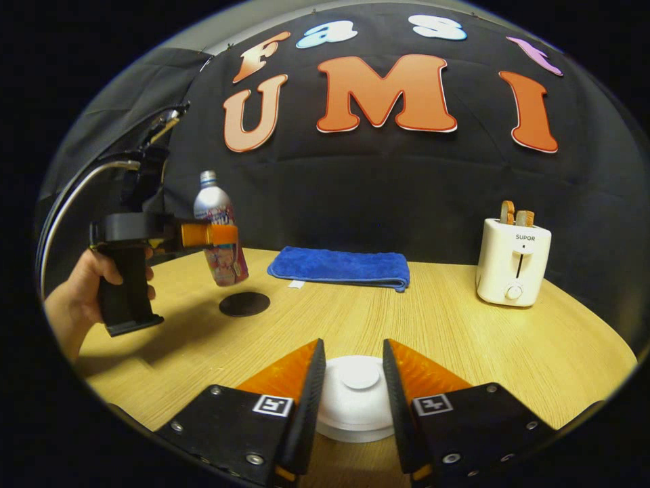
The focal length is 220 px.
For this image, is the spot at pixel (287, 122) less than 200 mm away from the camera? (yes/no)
No
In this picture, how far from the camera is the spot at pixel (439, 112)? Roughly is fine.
376 mm
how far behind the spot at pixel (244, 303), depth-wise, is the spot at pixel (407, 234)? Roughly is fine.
157 mm
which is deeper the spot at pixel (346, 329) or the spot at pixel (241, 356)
The spot at pixel (346, 329)
